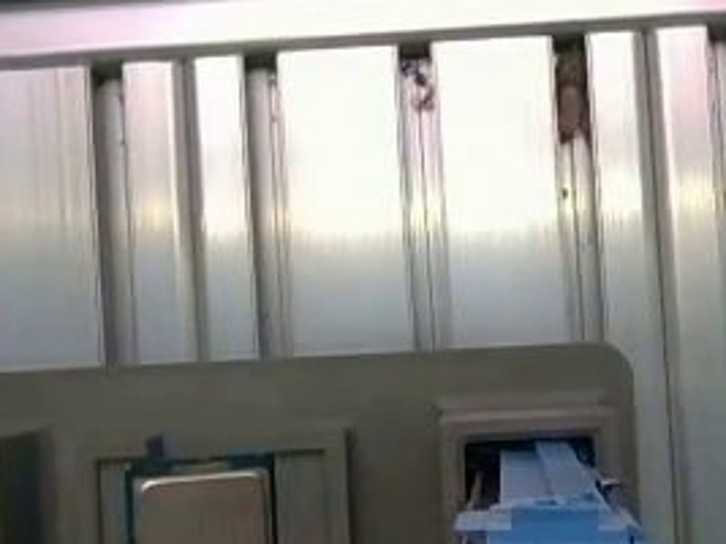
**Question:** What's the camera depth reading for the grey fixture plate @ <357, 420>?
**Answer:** Maybe 27 centimeters.

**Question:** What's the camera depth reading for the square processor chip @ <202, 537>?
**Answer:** Maybe 26 centimeters.

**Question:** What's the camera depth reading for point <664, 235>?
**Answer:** Maybe 27 centimeters.

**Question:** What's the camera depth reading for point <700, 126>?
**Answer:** Maybe 27 centimeters.

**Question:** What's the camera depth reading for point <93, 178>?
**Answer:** Maybe 29 centimeters.

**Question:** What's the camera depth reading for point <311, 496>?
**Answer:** Maybe 26 centimeters.

